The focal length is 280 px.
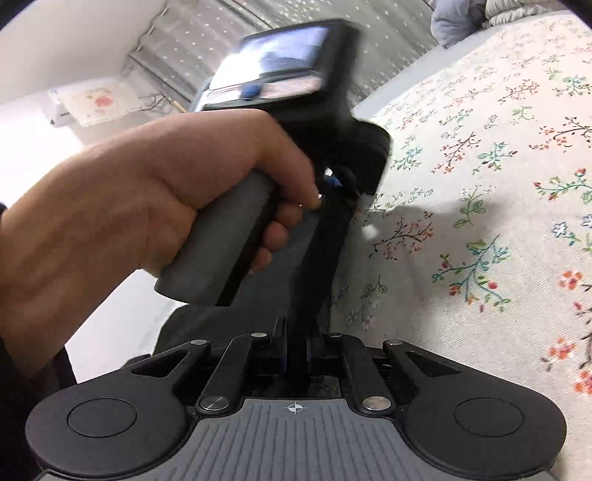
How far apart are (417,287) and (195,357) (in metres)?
0.132

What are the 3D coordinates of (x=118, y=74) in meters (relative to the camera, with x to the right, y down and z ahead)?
(-1.897, -1.914, 1.938)

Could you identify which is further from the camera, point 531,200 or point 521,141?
point 521,141

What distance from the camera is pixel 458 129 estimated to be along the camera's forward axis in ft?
0.785

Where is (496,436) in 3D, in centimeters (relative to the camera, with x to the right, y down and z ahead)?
(4.1, 3.7, 3.8)

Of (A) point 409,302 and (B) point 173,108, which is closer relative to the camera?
(A) point 409,302

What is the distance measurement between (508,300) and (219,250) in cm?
13.2

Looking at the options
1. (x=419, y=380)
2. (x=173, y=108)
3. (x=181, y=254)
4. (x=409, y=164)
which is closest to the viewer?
(x=419, y=380)

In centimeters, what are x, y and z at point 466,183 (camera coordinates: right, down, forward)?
(12.6, -5.6, 17.7)

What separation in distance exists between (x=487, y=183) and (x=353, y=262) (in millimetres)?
128

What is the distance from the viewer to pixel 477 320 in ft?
0.357

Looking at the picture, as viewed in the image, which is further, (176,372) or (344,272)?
(344,272)

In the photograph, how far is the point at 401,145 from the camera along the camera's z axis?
1.086ft

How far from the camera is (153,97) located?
220.6 centimetres

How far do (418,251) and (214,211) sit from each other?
0.134m

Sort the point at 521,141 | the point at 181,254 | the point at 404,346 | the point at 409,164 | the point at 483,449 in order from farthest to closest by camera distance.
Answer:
the point at 409,164 > the point at 521,141 > the point at 181,254 > the point at 404,346 > the point at 483,449

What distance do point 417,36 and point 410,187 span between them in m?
2.281

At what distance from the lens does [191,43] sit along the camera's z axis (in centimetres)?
188.0

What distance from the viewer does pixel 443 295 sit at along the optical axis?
13.7 centimetres

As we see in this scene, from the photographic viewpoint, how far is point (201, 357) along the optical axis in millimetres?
79

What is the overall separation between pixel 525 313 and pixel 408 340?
0.066m

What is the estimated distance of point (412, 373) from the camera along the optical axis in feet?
0.221

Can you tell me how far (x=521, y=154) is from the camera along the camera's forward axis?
0.457ft
